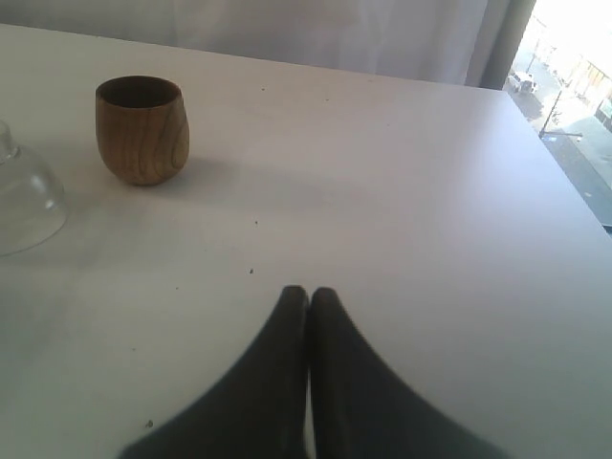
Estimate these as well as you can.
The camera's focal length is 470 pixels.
- Estimate depth: the brown wooden cup near (142, 129). Give it in m. Round it. Just the number.
= 0.37
- Give your best guess for how wide the brown wooden cup near (142, 129) is. Give it in m. Round it. Just the number.
= 0.07
